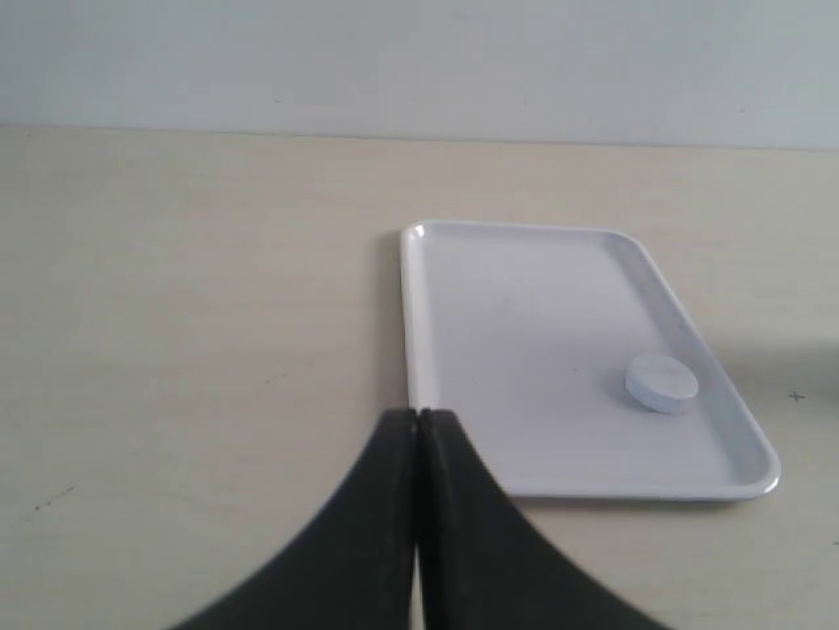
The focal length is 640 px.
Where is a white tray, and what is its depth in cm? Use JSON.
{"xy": [528, 320], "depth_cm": 42.5}
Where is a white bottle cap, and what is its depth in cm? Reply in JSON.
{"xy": [662, 383], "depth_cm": 37.0}
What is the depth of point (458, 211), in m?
0.54
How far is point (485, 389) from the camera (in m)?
0.37
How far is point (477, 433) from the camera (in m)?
0.34
